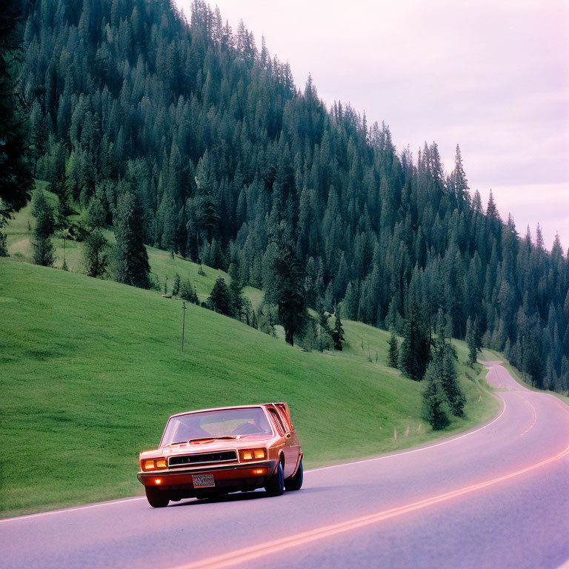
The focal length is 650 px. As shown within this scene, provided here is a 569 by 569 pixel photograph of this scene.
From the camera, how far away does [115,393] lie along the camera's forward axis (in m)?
38.8

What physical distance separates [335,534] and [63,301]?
2077 inches

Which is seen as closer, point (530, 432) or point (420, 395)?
point (530, 432)

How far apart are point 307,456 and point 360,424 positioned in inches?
584

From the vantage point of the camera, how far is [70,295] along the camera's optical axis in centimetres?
5897

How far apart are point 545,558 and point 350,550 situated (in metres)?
1.83

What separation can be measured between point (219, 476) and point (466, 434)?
3481 centimetres

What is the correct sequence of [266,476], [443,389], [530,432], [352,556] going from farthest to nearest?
[443,389]
[530,432]
[266,476]
[352,556]

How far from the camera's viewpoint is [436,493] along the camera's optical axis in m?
10.6

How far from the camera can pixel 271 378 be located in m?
53.2

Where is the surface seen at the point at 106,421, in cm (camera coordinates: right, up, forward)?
(-903, -696, 3294)

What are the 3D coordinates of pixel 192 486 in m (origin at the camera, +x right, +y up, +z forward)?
(-1.49, -3.27, 10.53)

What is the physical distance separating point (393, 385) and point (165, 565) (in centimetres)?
6162

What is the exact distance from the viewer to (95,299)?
60.9m

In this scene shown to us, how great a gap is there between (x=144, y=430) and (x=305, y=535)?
1088 inches

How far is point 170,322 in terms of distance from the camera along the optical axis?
198 feet

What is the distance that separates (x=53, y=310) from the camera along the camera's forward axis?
52.6m

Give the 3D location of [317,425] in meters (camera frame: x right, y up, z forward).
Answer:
(2.22, -9.49, 43.72)

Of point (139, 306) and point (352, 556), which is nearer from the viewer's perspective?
point (352, 556)

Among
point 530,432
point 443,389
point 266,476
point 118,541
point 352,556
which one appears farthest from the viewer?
point 443,389

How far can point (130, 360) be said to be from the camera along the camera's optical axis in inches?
1837

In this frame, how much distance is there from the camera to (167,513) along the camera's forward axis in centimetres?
1003

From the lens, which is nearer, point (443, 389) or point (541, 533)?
point (541, 533)
